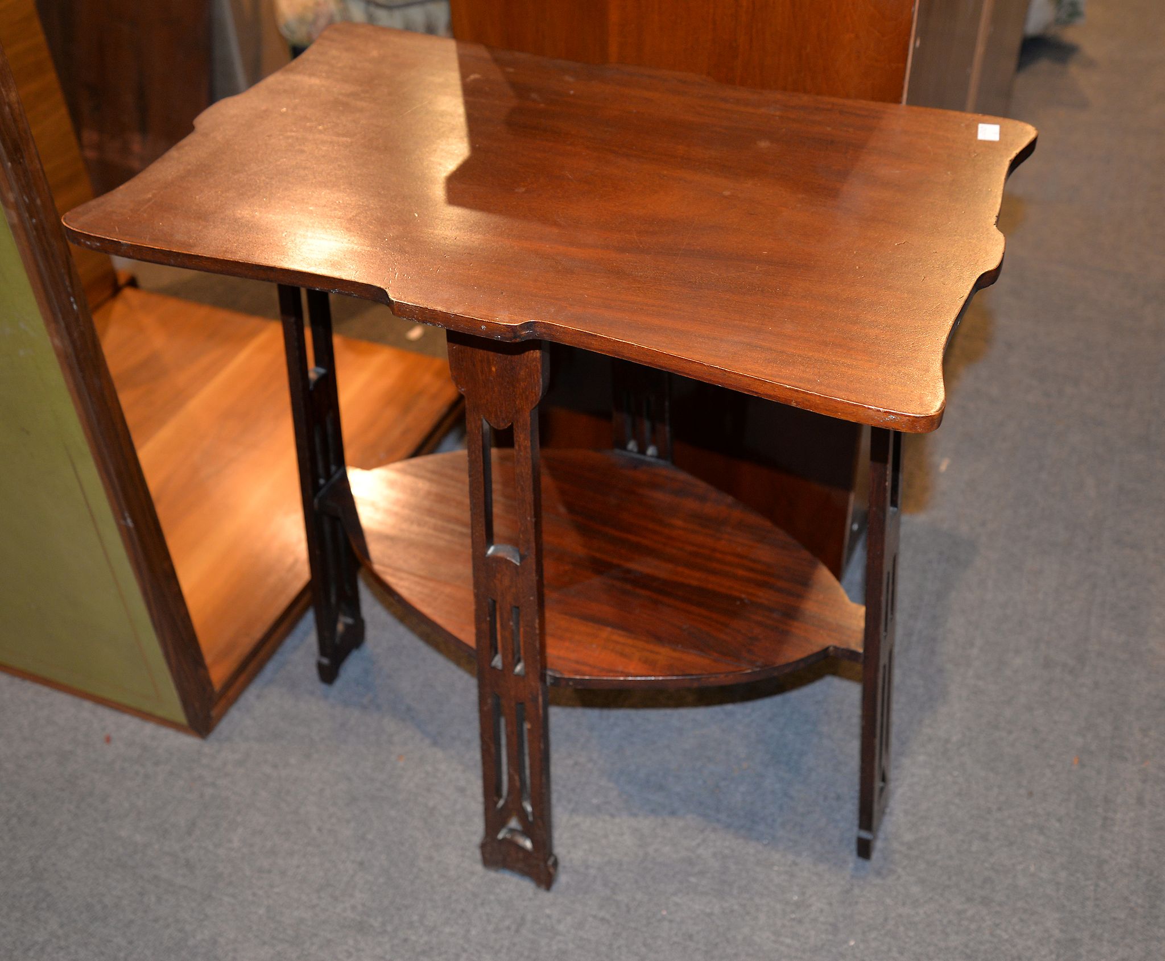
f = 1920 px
Actual length of the oval lower shelf at x=614, y=568, please. I need it in m. Leave out the unit.
Answer: 0.5
